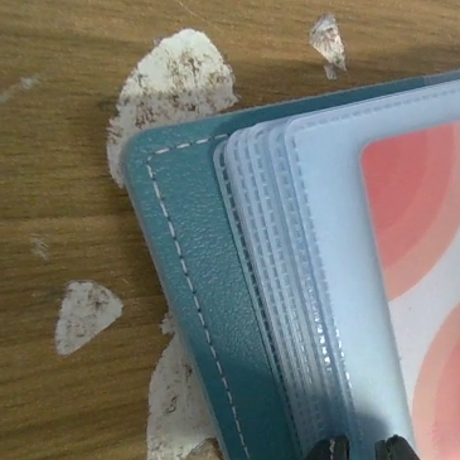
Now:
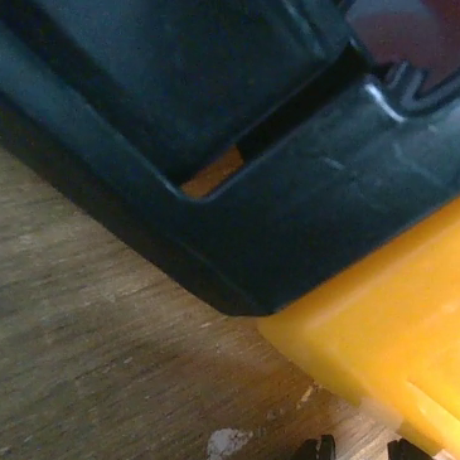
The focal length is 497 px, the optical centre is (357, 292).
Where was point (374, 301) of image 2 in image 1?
out of view
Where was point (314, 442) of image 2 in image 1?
on the gripper
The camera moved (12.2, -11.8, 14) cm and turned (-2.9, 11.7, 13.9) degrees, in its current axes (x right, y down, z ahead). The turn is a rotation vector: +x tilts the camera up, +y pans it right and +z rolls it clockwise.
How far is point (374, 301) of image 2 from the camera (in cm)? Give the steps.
Match in image 1: out of view, so can't triangulate
Estimated depth ≈ 5.0 cm
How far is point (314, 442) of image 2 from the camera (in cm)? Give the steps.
Match in image 1: it moves with the camera, so can't triangulate
Estimated depth ≈ 9.0 cm
